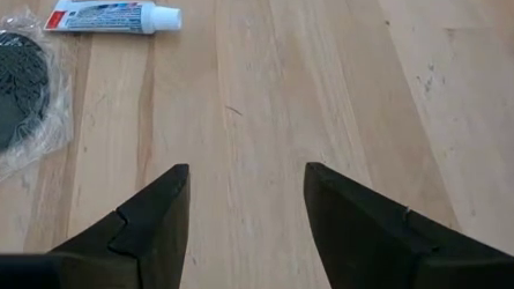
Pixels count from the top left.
| can see the thin white tube | yep |
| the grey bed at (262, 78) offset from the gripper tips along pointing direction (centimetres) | not in view |
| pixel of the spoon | spoon not visible |
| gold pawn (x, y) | no gold pawn in this image |
